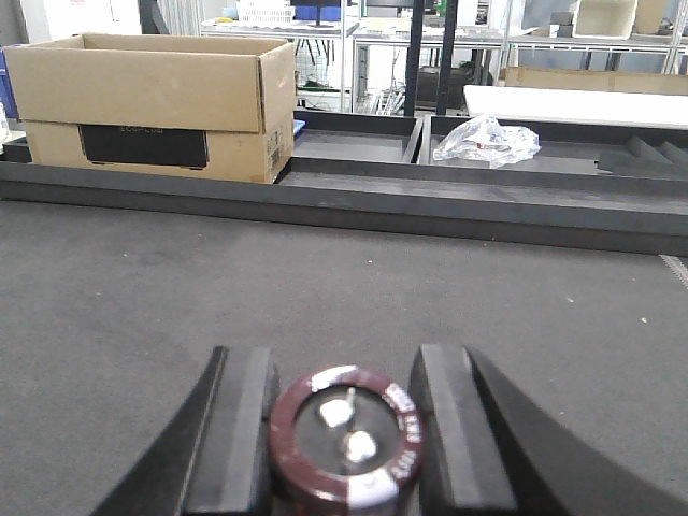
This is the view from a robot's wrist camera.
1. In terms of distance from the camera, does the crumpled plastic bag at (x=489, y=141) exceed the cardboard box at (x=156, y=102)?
Yep.
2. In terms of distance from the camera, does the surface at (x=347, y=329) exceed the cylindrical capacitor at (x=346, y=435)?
Yep.
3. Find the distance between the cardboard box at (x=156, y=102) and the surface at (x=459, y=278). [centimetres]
59.6
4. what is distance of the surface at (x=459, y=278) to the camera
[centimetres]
84.0
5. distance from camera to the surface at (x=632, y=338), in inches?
28.0
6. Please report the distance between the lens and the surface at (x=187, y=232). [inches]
38.1
